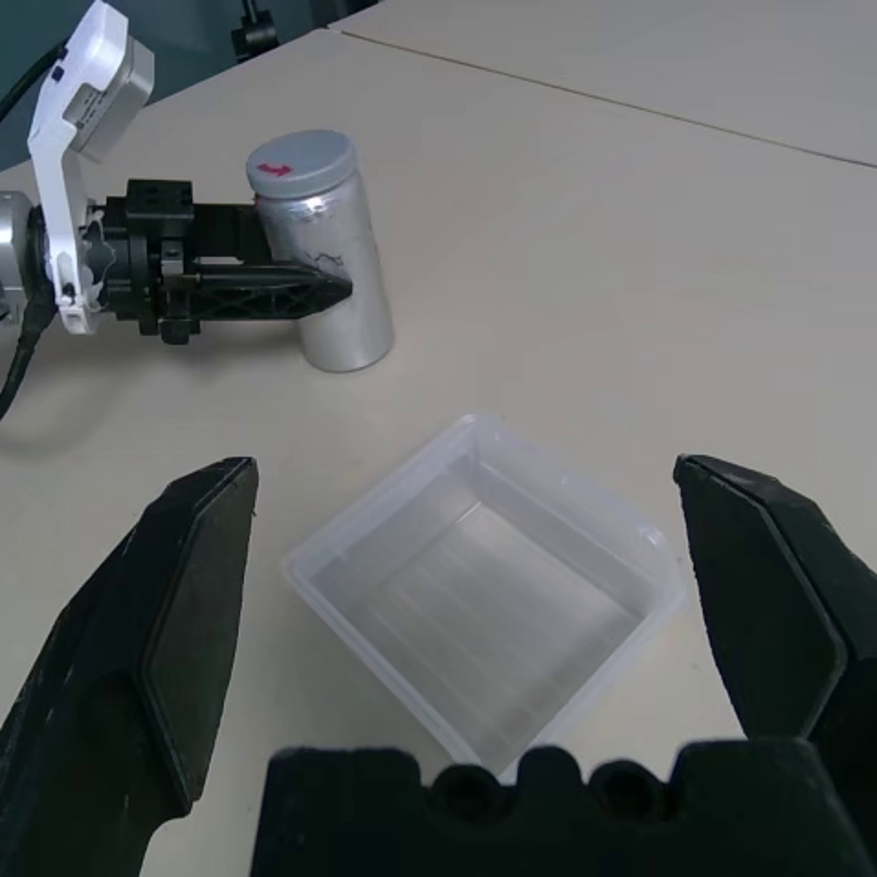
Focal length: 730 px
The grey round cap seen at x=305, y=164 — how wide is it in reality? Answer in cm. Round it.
Best guess: 5 centimeters.
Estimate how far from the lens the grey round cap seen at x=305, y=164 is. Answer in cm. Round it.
The depth is 33 centimeters.
